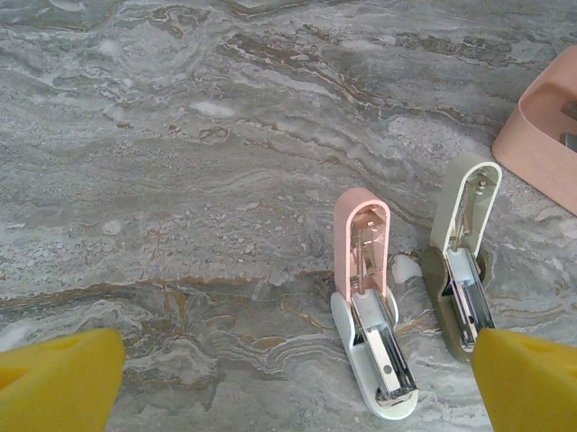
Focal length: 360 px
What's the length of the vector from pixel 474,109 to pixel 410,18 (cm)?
13
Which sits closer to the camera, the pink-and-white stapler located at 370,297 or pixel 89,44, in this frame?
pink-and-white stapler located at 370,297
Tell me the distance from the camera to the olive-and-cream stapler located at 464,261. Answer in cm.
20
